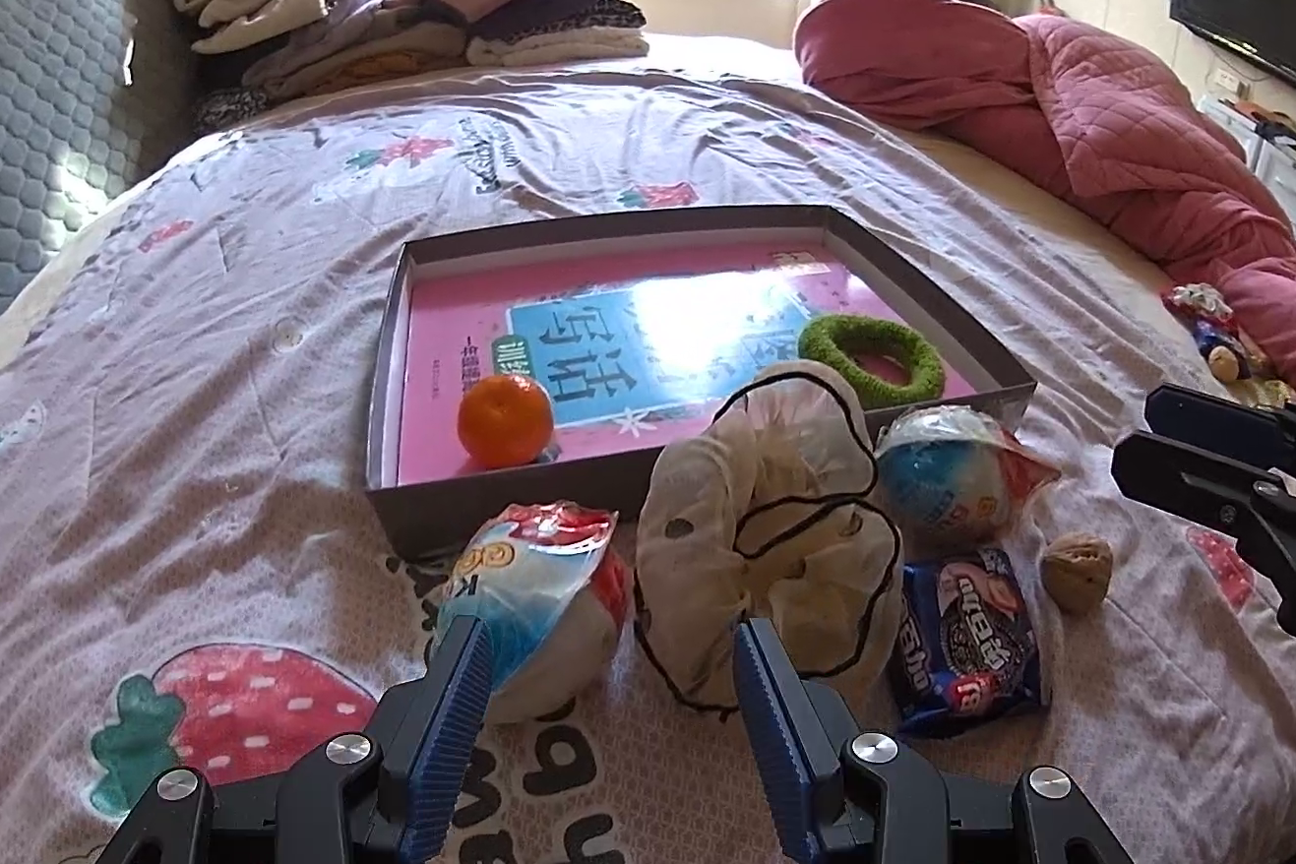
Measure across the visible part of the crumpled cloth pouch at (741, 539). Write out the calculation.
True size ≈ 7.7 cm
Edge pixels: (634, 549), (895, 527)
Size in the image = √((895 - 634)² + (549 - 527)²) = 262 px
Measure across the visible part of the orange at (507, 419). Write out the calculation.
True size ≈ 3.8 cm
Edge pixels: (457, 428), (552, 413)
Size in the image = √((552 - 457)² + (428 - 413)²) = 96 px
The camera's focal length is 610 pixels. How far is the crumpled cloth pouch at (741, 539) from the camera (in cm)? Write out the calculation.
Distance = focal length · true size / size in the image = 610 · 7.7 / 262 = 17.9 cm
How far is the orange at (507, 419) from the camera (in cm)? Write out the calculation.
Distance = focal length · true size / size in the image = 610 · 3.8 / 96 = 24.1 cm
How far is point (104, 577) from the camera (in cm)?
19.9
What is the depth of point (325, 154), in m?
0.571
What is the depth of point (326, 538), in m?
0.228
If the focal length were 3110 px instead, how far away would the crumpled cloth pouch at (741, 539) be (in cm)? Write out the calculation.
Distance = focal length · true size / size in the image = 3110 · 7.7 / 262 = 91.4 cm
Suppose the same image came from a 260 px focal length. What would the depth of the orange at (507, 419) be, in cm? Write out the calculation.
Distance = focal length · true size / size in the image = 260 · 3.8 / 96 = 10.3 cm
